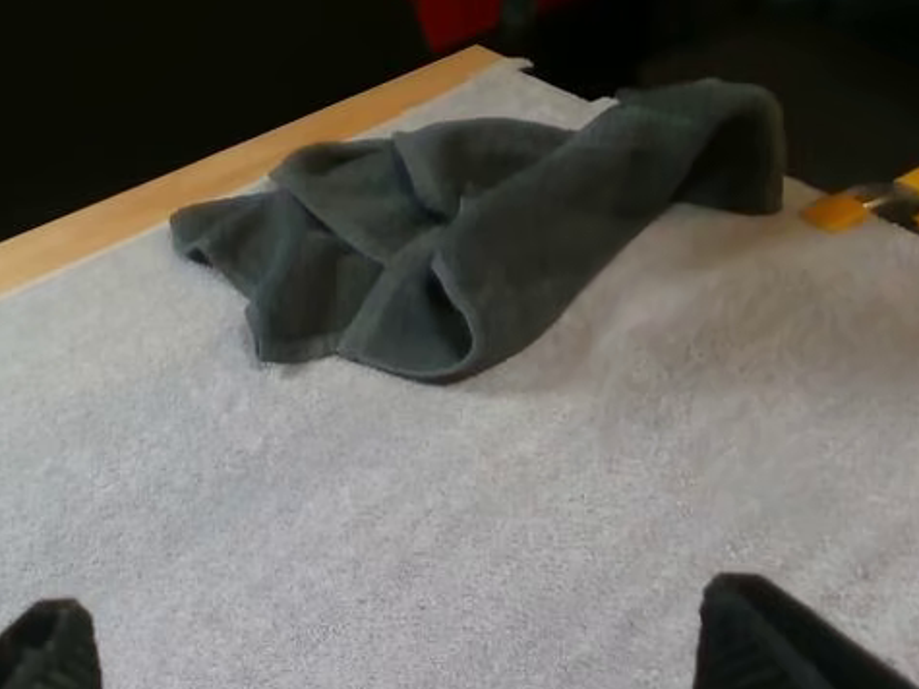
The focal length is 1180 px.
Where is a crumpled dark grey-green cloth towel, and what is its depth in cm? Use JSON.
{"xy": [478, 229], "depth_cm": 61.4}
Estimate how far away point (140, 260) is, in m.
0.697
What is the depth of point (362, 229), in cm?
67.6
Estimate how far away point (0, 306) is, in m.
0.666
